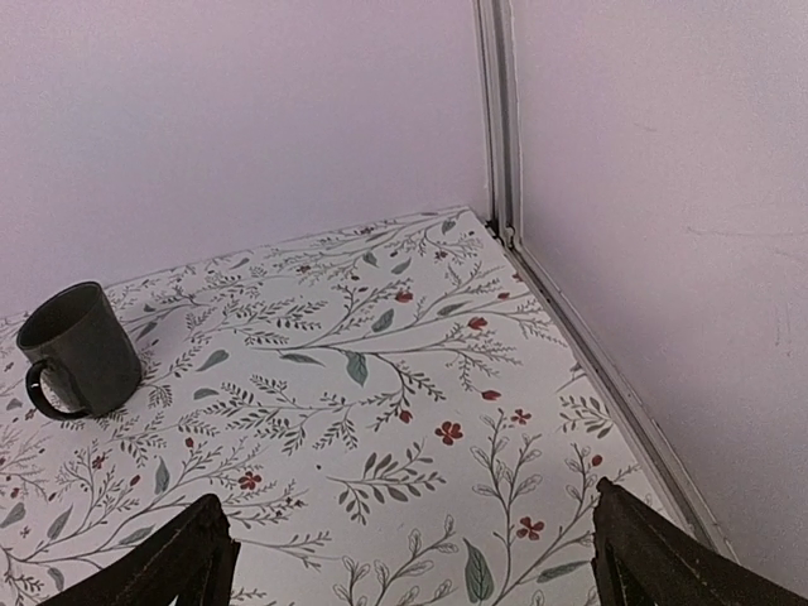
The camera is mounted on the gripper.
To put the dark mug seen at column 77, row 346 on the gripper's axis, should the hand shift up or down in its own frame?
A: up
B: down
B: down
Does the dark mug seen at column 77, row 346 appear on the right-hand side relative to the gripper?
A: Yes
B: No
B: No
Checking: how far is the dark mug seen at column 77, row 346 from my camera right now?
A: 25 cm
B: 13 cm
A: 25 cm
